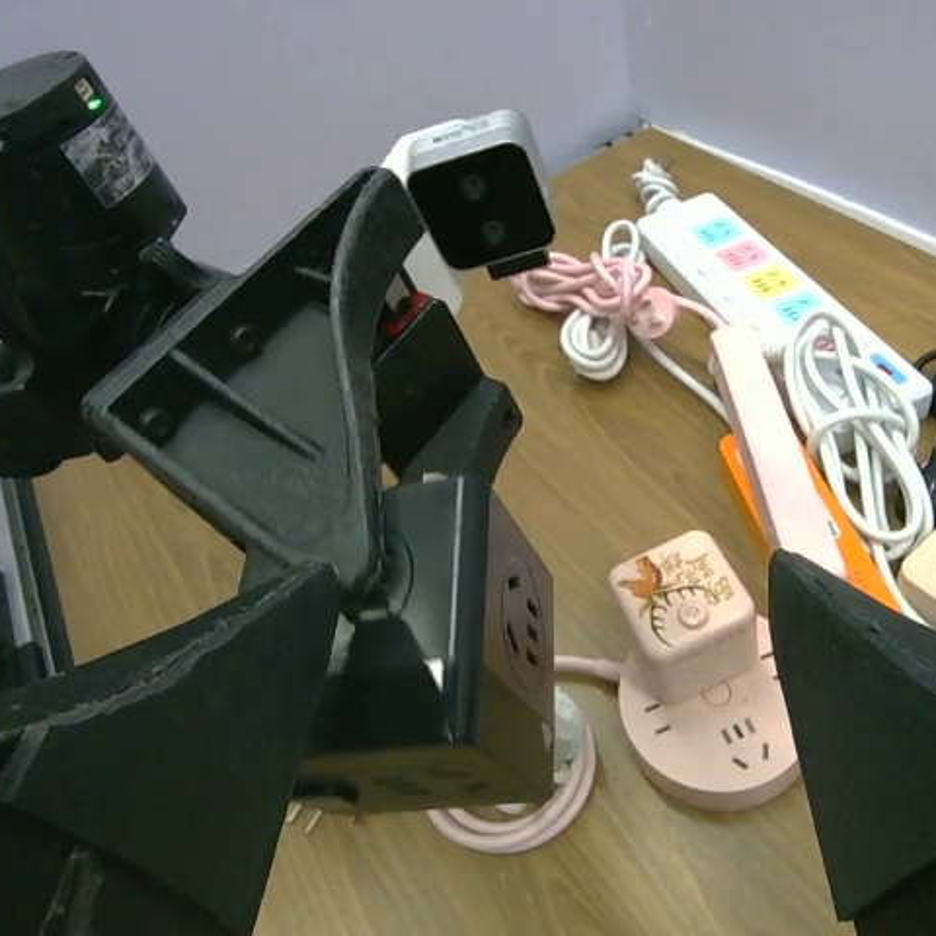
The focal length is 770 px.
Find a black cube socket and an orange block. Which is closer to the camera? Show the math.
Black cube socket: at (437, 701), depth ≈ 14.3 cm
Orange block: at (732, 457), depth ≈ 48.6 cm
Comparison: 14.3 < 48.6
Answer: black cube socket
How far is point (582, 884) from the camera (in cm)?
36.7
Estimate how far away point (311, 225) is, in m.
0.199
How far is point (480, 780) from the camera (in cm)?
16.0
